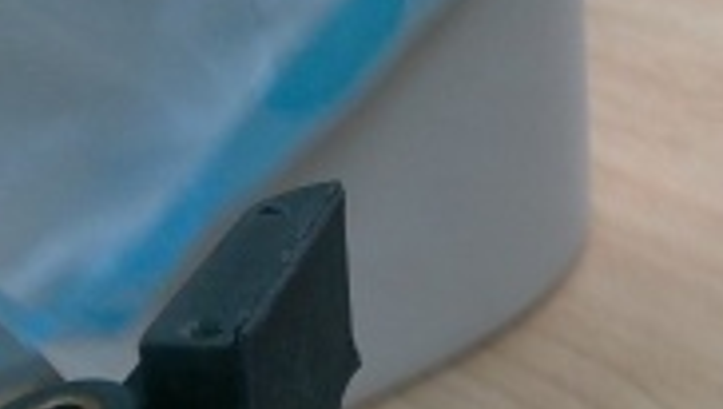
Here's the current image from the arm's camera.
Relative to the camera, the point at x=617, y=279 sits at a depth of 27.6 centimeters.
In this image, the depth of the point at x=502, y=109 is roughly 22.0 centimeters.
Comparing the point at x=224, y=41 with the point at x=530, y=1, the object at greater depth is the point at x=530, y=1.
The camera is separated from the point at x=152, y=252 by 18.2 centimeters.
